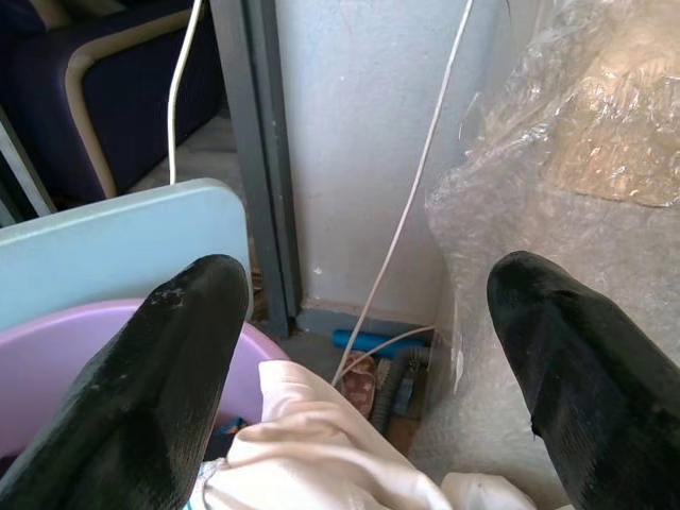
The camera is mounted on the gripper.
The distance between the camera and pixel column 567, row 284 comes out to 8.1 cm.
The distance between the camera and pixel column 633, row 257 comes out to 16.2 cm.
The distance between the camera and pixel column 299, row 140 comes out to 81.1 cm.
The distance between the camera and pixel column 524, row 106 comes out to 16.6 cm.
